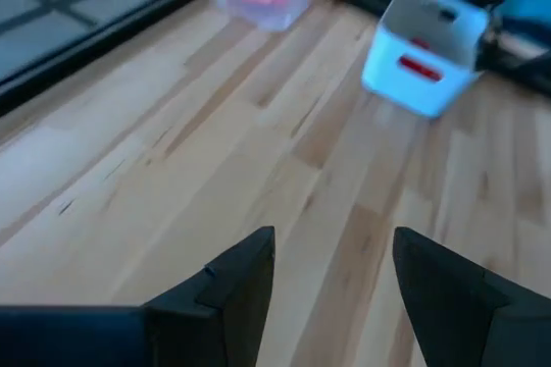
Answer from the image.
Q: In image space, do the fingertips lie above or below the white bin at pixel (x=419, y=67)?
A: Below
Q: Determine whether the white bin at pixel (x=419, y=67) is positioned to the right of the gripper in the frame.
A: Yes
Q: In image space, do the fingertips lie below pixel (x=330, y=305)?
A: No
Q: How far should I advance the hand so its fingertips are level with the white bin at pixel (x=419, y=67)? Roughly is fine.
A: About 0.33 metres
